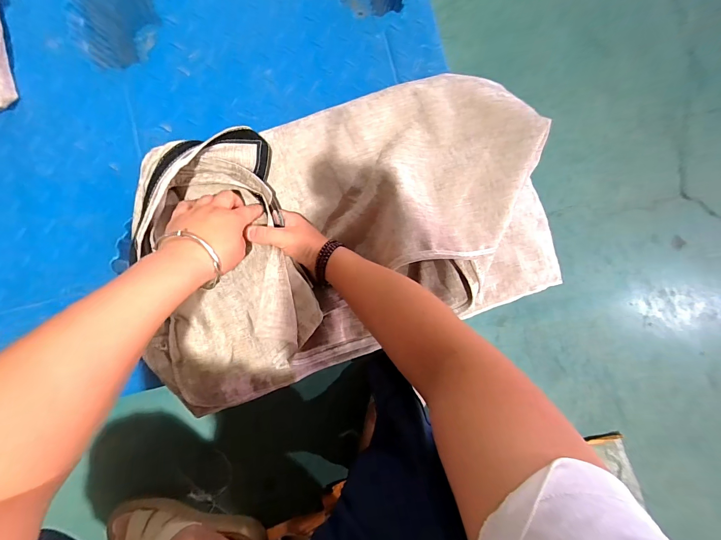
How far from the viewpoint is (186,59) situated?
0.523 m

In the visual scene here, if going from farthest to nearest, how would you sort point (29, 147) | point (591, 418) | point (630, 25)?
point (630, 25), point (591, 418), point (29, 147)

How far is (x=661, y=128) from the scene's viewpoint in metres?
0.677

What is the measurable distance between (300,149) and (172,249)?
0.222 metres

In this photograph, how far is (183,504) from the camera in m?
0.573

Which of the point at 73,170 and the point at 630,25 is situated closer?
the point at 73,170

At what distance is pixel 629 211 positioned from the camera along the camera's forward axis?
2.149ft

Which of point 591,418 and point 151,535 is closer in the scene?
point 151,535

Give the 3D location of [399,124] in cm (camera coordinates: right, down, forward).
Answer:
(5.6, -20.7, 48.0)

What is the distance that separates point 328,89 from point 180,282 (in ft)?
1.288

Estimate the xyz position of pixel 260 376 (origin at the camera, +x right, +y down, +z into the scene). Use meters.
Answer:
(-0.138, 0.148, 0.466)

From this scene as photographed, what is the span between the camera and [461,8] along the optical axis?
70.8cm

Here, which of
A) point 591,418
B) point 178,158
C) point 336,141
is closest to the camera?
point 178,158

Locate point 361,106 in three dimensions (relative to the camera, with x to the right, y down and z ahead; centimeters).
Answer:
(0.2, -22.3, 46.0)

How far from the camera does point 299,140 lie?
46.0cm

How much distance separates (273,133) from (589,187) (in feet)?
1.944

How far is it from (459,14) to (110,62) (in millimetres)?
675

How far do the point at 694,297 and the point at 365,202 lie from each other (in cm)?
68.6

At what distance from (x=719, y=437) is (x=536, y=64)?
0.902m

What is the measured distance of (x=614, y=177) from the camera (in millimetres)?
660

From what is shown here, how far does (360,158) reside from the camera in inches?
18.31

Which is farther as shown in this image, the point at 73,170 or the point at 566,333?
the point at 566,333

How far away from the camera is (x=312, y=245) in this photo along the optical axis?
0.416 m
